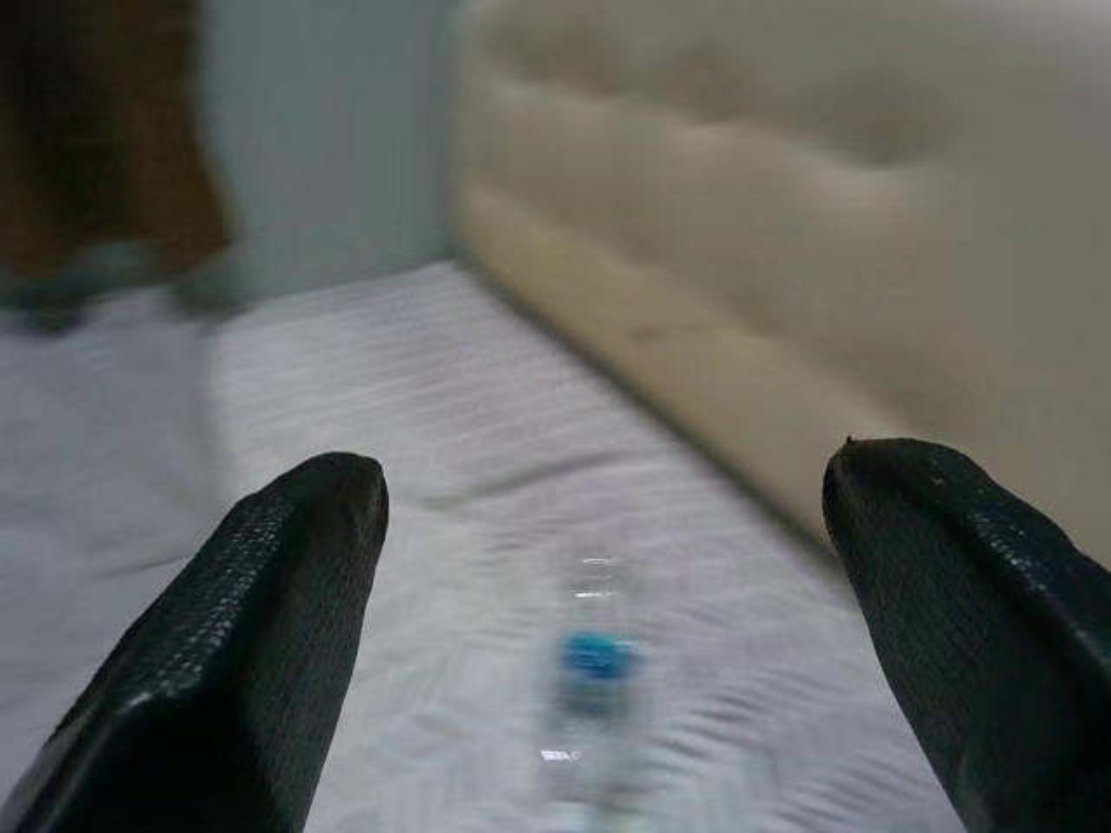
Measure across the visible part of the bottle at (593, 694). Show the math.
True span ~ 6.6 cm
Edge pixels: (548, 689), (640, 701)
Apparent span = sqrt((640 - 548)**2 + (701 - 689)**2) = 93 px
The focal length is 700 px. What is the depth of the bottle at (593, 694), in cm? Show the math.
Distance from the camera = focal length * true span / apparent span = 700 * 6.6 / 93 = 49.7 cm
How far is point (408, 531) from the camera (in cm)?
64.0
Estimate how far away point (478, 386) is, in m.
0.852
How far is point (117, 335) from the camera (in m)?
0.878
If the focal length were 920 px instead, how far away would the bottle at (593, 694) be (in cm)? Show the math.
Distance from the camera = focal length * true span / apparent span = 920 * 6.6 / 93 = 65.3 cm
